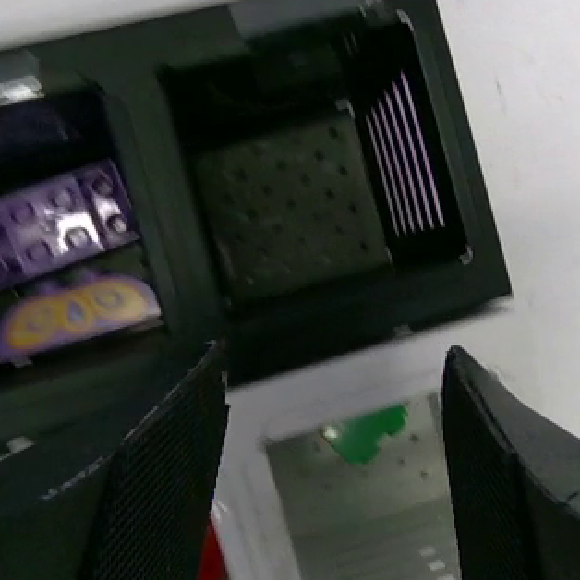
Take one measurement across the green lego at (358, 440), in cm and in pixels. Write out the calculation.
True size: about 3.0 cm
Edge pixels: (334, 448), (403, 428)
Size in the image = sqrt((403 - 334)^2 + (448 - 428)^2) = 72 px
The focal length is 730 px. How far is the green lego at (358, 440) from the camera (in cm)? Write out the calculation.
Depth = focal length * true size / size in the image = 730 * 3.0 / 72 = 30.4 cm
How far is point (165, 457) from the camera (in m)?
0.107
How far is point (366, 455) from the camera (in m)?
0.291
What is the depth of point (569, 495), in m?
0.075
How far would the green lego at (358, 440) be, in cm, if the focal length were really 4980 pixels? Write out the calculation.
Depth = focal length * true size / size in the image = 4980 * 3.0 / 72 = 207.5 cm
